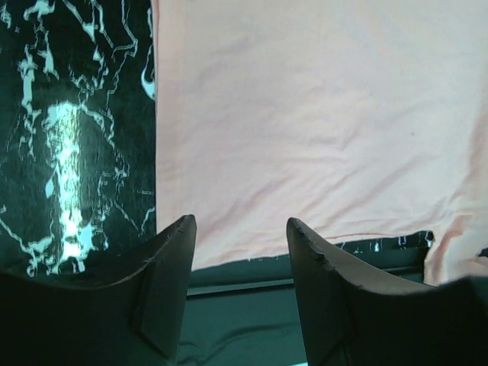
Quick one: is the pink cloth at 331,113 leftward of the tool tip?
No
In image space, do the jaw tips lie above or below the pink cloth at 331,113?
Below
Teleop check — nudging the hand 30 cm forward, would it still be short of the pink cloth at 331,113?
No
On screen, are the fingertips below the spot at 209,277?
No
